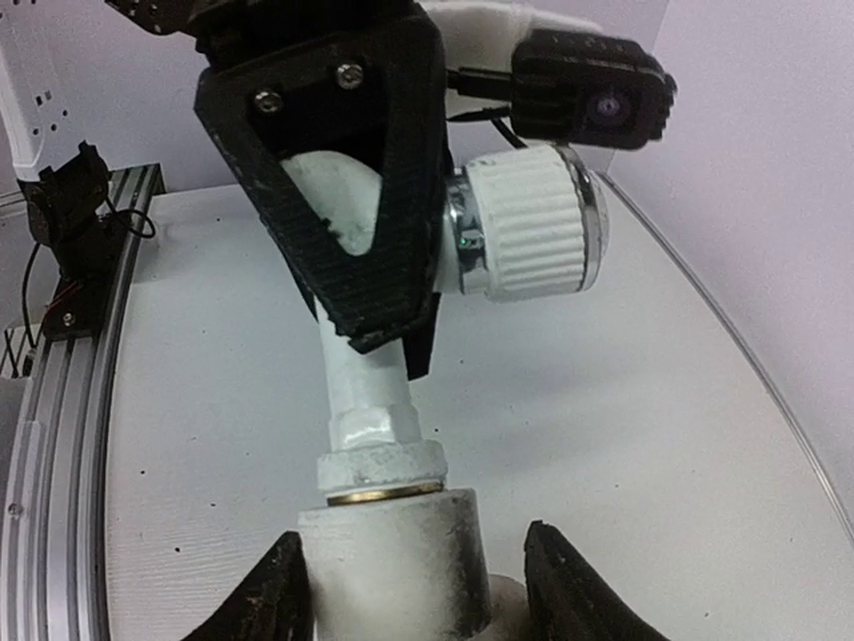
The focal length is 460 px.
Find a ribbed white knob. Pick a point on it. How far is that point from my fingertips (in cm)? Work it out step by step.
Where the fingertips would meet: pixel (427, 551), depth ≈ 9.4 cm
Ribbed white knob: pixel (523, 187), depth ≈ 9.8 cm
Forward = object depth - fingertip depth = 9.8 - 9.4 = 0.4 cm
Right of the fingertips ≈ 2.1 cm
Down from the fingertips ≈ -8.1 cm
Total distance = sqrt(forward^2 + right^2 + down^2) = sqrt(0.4^2 + 2.1^2 + (-8.1)^2) = 8.4 cm
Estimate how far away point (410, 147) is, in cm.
9.7
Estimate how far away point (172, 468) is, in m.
0.324
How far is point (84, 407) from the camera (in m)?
0.337
